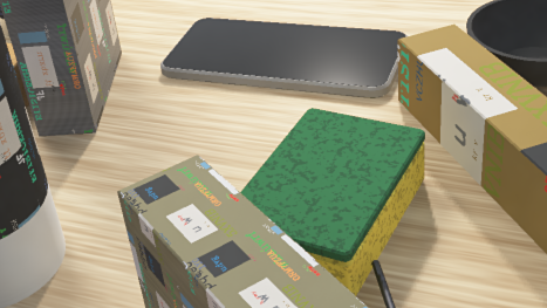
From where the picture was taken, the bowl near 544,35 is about 0.566m away.
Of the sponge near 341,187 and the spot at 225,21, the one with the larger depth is the spot at 225,21.
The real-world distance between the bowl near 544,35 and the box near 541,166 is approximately 0.190m.
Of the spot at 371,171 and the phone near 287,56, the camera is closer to the spot at 371,171.
